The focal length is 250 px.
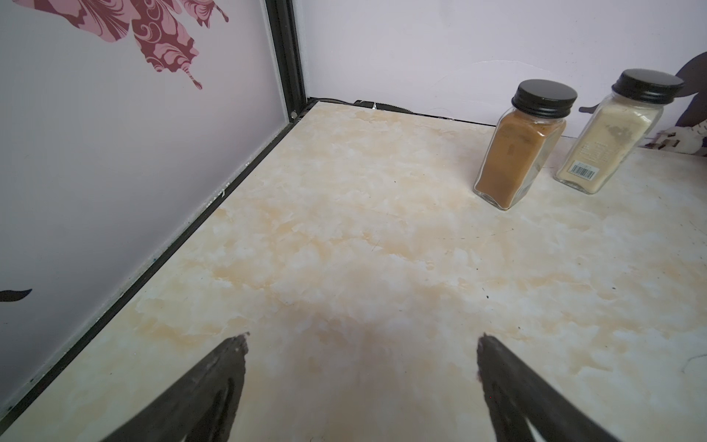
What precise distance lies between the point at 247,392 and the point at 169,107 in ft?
0.881

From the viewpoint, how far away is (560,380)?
0.153 metres

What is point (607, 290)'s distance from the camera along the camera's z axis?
0.639 ft

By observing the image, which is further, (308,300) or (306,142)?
(306,142)

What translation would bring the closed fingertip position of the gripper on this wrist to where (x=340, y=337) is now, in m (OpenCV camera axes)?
(-0.011, 0.030, 0.074)

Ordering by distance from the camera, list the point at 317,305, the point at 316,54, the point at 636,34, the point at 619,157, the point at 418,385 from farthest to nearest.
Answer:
the point at 316,54 → the point at 636,34 → the point at 619,157 → the point at 317,305 → the point at 418,385

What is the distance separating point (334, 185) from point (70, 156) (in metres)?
0.219

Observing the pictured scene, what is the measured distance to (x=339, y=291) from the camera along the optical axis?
19.2cm

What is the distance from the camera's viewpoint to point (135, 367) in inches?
6.16

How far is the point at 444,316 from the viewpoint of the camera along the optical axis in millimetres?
180

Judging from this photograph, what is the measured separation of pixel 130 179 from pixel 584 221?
1.458 ft

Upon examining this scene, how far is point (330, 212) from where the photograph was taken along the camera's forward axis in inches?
9.79

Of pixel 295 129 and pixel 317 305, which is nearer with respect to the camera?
pixel 317 305

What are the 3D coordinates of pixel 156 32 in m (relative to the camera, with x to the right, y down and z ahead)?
(-0.193, -0.162, 0.237)

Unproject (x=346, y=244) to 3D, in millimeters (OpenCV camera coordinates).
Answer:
(-8, 27, 222)

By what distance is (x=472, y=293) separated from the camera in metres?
0.192

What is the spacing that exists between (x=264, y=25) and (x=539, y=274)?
451mm

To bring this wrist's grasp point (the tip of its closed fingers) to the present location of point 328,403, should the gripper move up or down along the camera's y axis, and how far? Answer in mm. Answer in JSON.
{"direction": "down", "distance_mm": 55}

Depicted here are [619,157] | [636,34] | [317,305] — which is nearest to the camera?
[317,305]

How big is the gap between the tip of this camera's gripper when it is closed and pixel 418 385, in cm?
8.4

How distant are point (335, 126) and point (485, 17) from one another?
9.39 inches

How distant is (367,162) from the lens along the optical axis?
0.306m

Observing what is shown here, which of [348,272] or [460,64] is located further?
[460,64]

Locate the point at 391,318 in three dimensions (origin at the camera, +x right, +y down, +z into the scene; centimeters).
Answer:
(2.6, 7.2, 17.9)

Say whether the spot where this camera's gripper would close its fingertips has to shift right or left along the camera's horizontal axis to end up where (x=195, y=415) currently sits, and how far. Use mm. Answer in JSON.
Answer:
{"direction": "left", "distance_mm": 48}

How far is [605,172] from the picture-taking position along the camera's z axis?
0.248 m

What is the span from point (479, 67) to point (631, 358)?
0.350 metres
